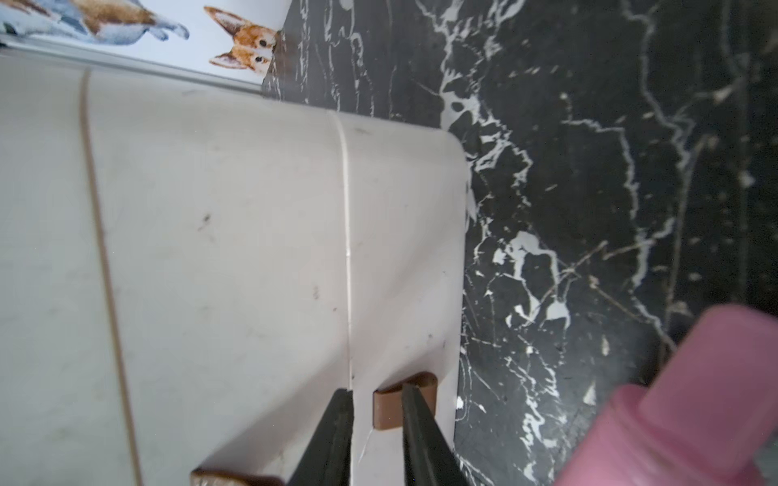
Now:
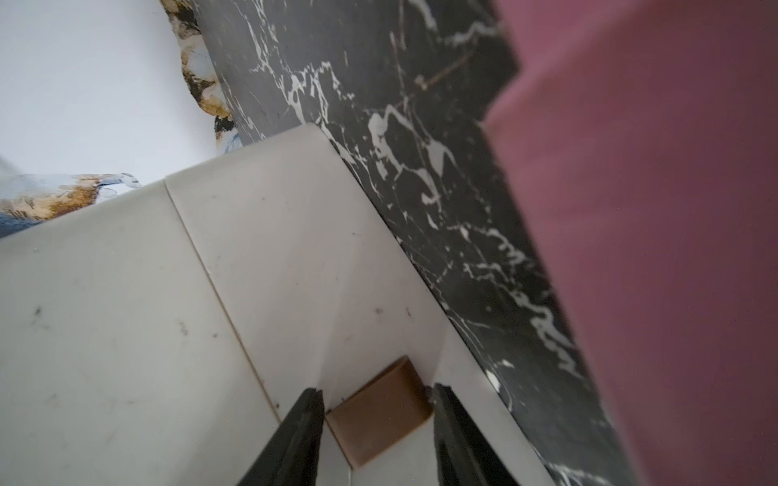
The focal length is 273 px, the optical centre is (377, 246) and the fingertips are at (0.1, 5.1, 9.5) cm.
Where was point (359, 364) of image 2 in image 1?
[403, 366]
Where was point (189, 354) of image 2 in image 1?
[312, 316]
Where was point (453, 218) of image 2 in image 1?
[529, 338]
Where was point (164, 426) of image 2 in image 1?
[277, 363]
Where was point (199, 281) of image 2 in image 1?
[340, 258]
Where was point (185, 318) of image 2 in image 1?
[320, 285]
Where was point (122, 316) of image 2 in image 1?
[272, 259]
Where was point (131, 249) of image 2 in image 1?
[296, 197]
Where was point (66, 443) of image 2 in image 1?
[204, 350]
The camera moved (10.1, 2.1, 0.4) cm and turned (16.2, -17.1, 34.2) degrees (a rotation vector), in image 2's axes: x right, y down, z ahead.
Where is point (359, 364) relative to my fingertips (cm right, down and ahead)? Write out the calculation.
In image 1: (403, 366)
Lens distortion: small
Corrected for the turn = (403, 366) rotated by (-16.2, 17.1, -34.2) degrees = (614, 415)
Shift in x = 614 - 359 = 255 px
Pixels from centre = 614 - 377 = 237 px
Depth = (focal length * move right - pixels from centre * move ahead) / shift = (273 * 10.1 - 237 * 0.4) / 255 = (2757.3 - 94.8) / 255 = 2662.5 / 255 = 10.4 cm
Right of the camera ~ -0.7 cm
Down from the camera ~ 4.2 cm
Offset = (right, down, depth) - fingertips = (-0.7, 4.2, 10.4) - (0.1, 5.1, 9.5) = (-0.8, -0.9, 0.9) cm
Between the fingers? maybe
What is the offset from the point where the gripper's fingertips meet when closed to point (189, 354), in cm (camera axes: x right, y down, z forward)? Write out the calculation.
In image 1: (312, 316)
Lens distortion: small
Corrected for the turn = (312, 316) rotated by (-16.2, 17.1, -34.2) degrees = (469, 407)
Shift in x = 469 - 189 = 280 px
Pixels from centre = 469 - 377 = 92 px
Depth = (focal length * move right - pixels from centre * move ahead) / shift = (273 * 10.1 - 92 * 0.4) / 280 = (2757.3 - 36.8) / 280 = 2720.5 / 280 = 9.7 cm
Right of the camera ~ -6.7 cm
Down from the camera ~ 3.6 cm
Offset = (right, down, depth) - fingertips = (-6.7, 3.6, 9.7) - (0.1, 5.1, 9.5) = (-6.8, -1.5, 0.2) cm
Between the fingers? no
